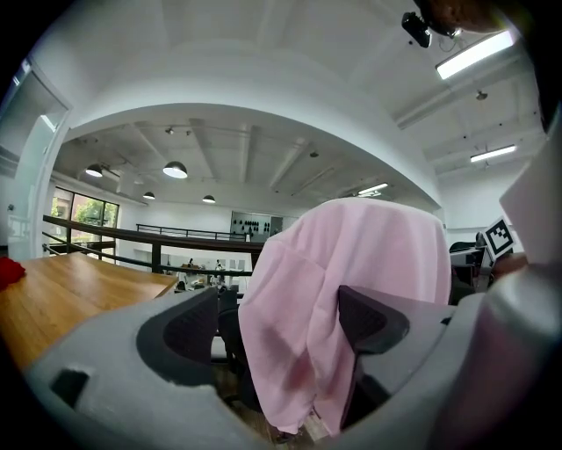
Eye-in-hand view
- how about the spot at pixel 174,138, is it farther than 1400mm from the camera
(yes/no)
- yes
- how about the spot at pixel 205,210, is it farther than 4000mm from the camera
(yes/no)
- yes
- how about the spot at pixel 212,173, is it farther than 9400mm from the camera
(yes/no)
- no
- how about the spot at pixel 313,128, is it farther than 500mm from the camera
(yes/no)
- yes
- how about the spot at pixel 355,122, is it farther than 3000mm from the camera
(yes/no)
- no
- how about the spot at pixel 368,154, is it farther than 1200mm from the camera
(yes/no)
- yes
